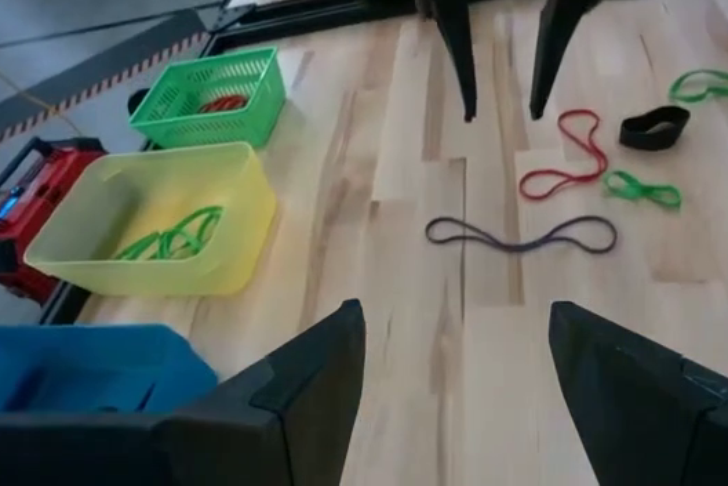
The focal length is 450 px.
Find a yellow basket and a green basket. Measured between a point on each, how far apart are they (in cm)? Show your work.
Yellow basket: at (137, 191), depth ≈ 46.2 cm
Green basket: at (199, 80), depth ≈ 54.7 cm
Gap across the image ≈ 14.7 cm
Depth gap = 54.7 - 46.2 = 8.5 cm
Distance = √(gap across the image² + depth gap²) = √(14.7² + 8.5²) = 17.0 cm
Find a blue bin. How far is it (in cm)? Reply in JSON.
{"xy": [64, 367], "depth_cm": 36.8}
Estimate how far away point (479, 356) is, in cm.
30.5
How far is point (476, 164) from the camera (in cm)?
40.7
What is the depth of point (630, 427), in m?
0.073
